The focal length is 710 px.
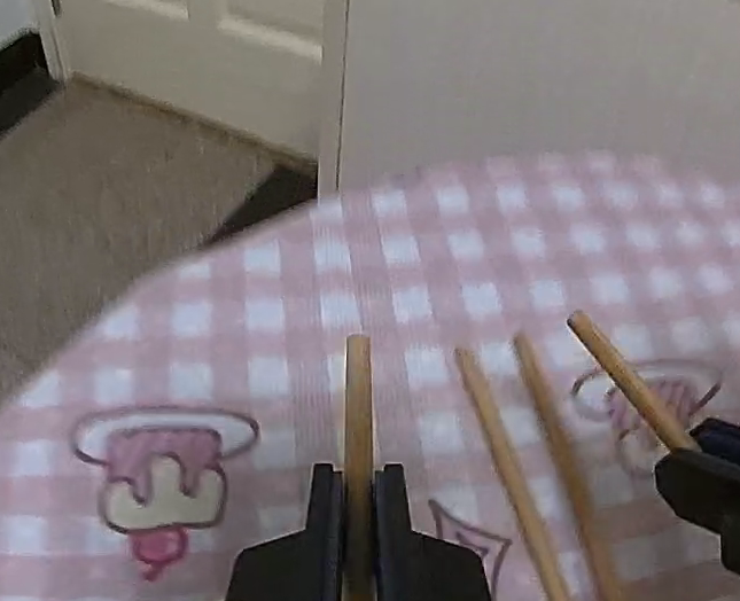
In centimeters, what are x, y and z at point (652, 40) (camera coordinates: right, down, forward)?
(17.2, -15.8, 38.8)

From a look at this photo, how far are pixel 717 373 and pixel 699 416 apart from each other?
0.021 m

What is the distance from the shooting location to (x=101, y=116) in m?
1.408

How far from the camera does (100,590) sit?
0.167 metres

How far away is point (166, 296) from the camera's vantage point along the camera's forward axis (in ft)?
0.755

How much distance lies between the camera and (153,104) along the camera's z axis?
56.68 inches

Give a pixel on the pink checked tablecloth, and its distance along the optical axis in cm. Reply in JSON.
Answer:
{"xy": [217, 338], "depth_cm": 22.1}

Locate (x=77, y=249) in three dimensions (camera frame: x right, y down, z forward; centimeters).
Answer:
(-51.1, -9.1, 116.8)

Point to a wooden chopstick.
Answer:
(357, 407)

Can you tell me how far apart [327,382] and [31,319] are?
39.58 inches

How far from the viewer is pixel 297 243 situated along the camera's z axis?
0.815ft

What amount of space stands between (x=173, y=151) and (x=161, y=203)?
0.491 feet

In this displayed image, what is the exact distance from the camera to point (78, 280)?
1123 millimetres

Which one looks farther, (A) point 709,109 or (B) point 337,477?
(A) point 709,109

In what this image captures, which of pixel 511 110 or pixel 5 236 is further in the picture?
pixel 5 236

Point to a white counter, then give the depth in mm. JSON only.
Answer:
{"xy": [641, 40], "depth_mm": 392}

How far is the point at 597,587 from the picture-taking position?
176mm

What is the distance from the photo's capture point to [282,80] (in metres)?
1.238

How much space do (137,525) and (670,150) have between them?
39.7 cm

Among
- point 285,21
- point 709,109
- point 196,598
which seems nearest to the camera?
point 196,598

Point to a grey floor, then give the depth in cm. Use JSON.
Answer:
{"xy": [10, 224], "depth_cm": 119.7}
